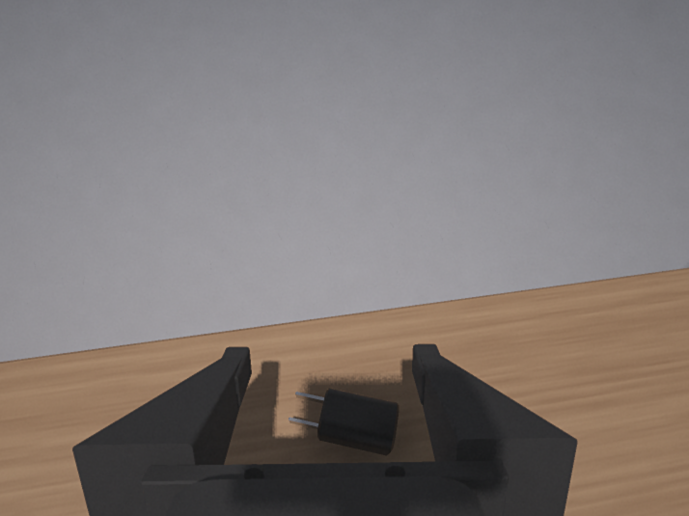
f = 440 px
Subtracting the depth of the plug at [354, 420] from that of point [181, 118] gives 113.3 cm.
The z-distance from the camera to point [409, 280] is 105.6 cm.
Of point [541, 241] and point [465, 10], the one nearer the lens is point [541, 241].
